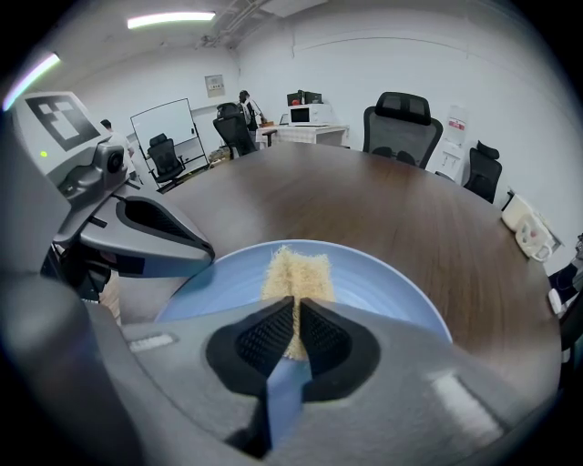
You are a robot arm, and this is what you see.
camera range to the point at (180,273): 10 centimeters
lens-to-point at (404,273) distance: 14 centimeters
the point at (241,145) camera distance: 150 centimeters
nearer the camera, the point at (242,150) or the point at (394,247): the point at (394,247)
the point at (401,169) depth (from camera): 36 centimeters
